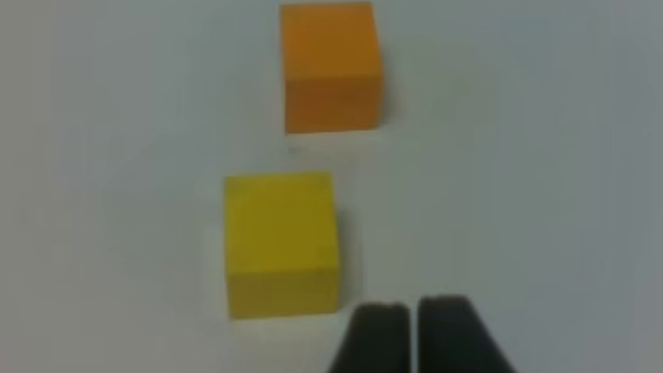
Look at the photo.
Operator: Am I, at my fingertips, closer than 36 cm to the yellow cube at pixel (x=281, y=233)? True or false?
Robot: True.
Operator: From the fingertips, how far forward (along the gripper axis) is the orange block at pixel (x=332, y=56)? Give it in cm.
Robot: Approx. 28.8 cm.
